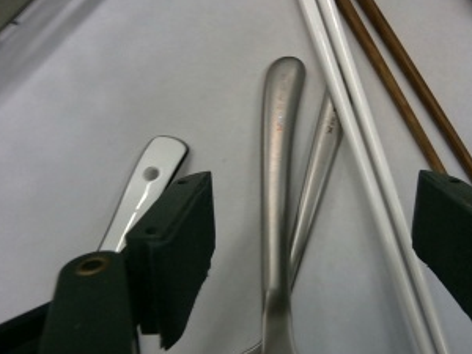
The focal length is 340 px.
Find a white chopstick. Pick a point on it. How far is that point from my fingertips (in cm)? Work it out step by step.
Where the fingertips would meet: at (316, 192), depth ≈ 11.4 cm
White chopstick: at (419, 307), depth ≈ 14.6 cm
Ahead = object depth - fingertip depth = 14.6 - 11.4 = 3.2 cm
Right of the fingertips ≈ 4.7 cm
Down from the fingertips ≈ 5.2 cm
Distance = √(ahead² + right² + down²) = √(3.2² + 4.7² + 5.2²) = 7.7 cm
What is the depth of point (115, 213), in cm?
13.6
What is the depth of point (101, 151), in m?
0.150
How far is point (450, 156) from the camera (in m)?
0.163
